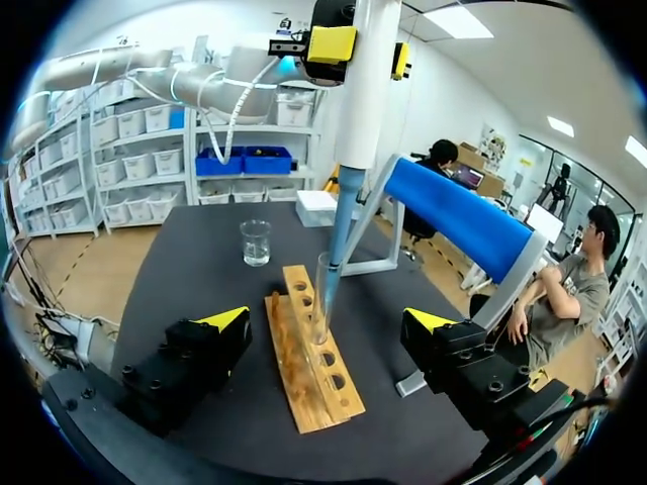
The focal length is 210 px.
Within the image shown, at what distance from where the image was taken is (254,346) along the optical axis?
286mm

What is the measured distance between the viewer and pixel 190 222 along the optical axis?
0.55 meters

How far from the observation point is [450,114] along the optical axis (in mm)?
2547

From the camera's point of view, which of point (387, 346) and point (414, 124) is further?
point (414, 124)

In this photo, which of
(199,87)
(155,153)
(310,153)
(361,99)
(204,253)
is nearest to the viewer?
(361,99)

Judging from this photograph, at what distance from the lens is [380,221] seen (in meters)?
2.56

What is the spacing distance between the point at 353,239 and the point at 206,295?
1.018 ft

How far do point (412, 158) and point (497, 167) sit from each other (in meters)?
3.20

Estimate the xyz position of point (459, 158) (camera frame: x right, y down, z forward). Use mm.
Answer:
(1992, -1181, 2633)

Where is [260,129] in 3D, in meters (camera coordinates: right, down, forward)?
(-0.557, -0.878, 1.548)

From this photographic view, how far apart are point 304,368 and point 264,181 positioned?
2.10 meters

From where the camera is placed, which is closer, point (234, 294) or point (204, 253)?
point (234, 294)

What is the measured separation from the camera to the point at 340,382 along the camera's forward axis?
0.833 feet

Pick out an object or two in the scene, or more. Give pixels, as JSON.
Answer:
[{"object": "clear glass test tube", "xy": [320, 299]}]

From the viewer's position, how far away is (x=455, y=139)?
9.282ft

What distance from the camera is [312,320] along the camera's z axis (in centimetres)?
21.0

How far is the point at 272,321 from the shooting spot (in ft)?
1.05

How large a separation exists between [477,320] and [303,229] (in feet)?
1.64
